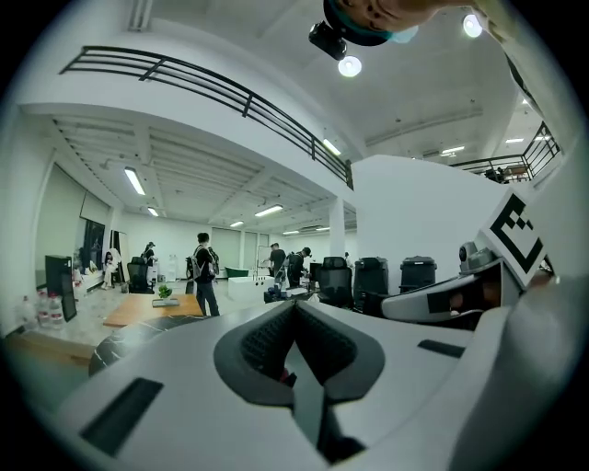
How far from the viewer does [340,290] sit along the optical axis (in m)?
1.739
